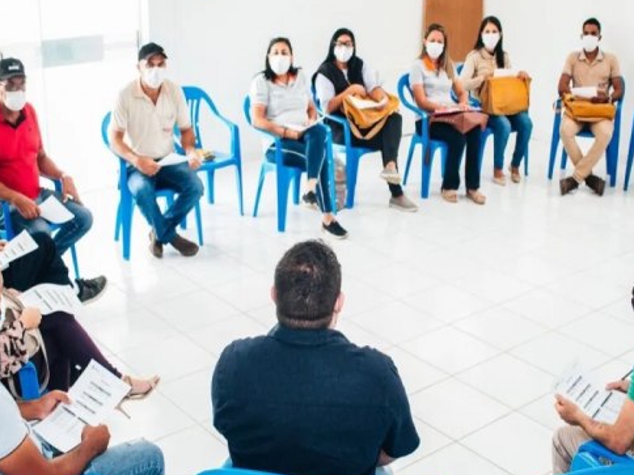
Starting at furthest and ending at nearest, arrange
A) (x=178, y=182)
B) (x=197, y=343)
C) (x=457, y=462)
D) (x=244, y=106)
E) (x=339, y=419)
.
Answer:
(x=244, y=106) > (x=178, y=182) > (x=197, y=343) > (x=457, y=462) > (x=339, y=419)

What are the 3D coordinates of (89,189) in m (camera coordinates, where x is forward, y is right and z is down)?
(6.89, -1.63, -0.35)

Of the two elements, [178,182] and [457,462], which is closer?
[457,462]

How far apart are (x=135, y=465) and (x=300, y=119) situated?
3.73 m

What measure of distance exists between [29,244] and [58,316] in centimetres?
48

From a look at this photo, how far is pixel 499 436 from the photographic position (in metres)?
3.94

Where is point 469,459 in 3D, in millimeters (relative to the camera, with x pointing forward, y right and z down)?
(3772, 597, 871)

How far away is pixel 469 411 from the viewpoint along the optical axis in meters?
4.12

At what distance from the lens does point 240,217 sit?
251 inches

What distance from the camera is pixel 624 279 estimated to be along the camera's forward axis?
18.2ft

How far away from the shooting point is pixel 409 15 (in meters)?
8.26

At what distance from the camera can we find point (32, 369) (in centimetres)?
320

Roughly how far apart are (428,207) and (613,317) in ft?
6.37

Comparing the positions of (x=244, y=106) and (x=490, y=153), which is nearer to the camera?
(x=244, y=106)

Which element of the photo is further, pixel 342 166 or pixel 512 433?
pixel 342 166

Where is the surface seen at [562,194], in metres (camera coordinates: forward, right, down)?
(6.98, 1.78, -0.31)

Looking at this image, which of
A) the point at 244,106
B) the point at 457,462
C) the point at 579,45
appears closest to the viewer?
the point at 457,462

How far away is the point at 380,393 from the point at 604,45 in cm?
606

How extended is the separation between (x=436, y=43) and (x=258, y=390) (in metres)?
4.91

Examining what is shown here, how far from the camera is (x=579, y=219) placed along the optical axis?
6520mm

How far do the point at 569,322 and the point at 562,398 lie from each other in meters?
2.07

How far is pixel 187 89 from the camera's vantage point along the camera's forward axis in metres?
6.46

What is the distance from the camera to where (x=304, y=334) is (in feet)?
7.90
